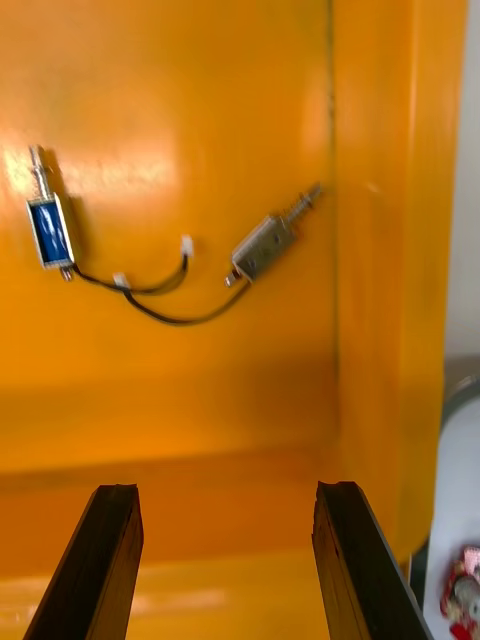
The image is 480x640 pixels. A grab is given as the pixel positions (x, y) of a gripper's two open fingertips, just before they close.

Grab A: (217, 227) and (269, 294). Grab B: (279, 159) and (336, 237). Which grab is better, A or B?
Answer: A

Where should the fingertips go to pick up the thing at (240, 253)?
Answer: [[241, 200], [256, 294]]

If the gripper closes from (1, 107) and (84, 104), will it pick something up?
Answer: No

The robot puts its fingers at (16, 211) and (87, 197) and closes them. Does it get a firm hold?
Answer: Yes

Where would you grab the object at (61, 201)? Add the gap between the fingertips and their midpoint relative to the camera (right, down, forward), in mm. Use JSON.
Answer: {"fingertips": [[15, 219], [93, 205]], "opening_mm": 37, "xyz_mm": [-82, -45, 181]}

